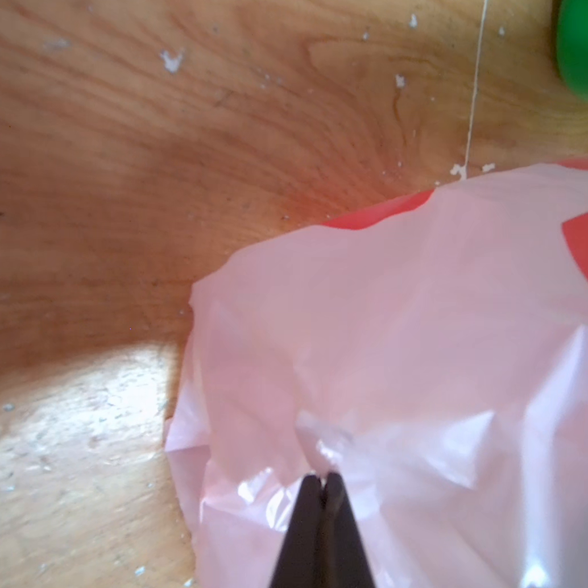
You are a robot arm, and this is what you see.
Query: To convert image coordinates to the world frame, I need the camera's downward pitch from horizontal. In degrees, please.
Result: 51
